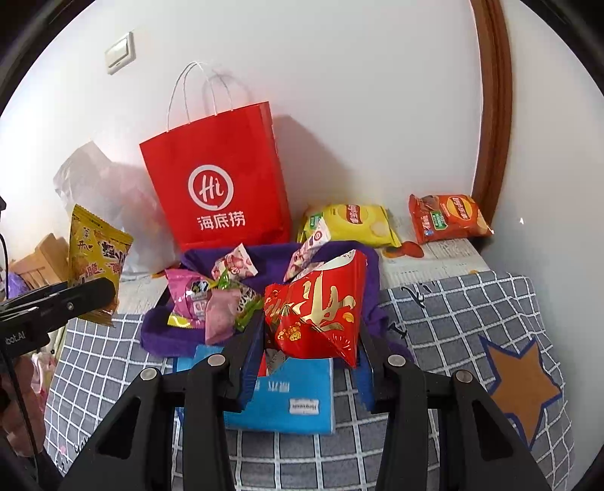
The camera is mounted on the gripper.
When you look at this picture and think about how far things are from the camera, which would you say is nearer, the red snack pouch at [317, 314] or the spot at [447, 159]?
That's the red snack pouch at [317, 314].
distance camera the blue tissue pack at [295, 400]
That's 18.0 centimetres.
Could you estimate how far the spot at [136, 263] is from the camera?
I'd estimate 40.1 centimetres.
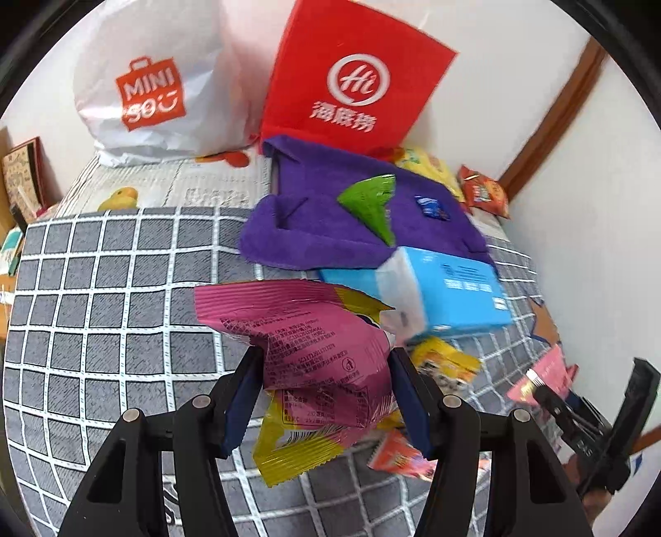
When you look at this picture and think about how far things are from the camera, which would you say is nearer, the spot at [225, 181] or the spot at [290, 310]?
That's the spot at [290, 310].
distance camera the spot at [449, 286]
That's 22.5 centimetres.
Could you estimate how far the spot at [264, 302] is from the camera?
I'd estimate 10.0 centimetres.
